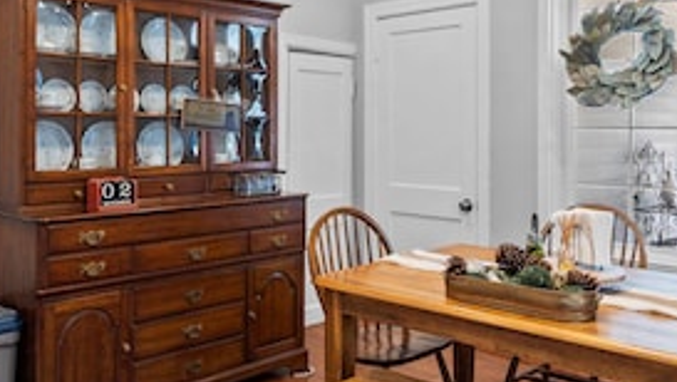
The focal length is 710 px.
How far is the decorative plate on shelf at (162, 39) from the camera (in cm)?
350.6
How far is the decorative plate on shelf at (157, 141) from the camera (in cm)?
351.2
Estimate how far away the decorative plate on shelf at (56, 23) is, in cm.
312.9
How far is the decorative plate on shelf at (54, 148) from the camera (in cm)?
314.8
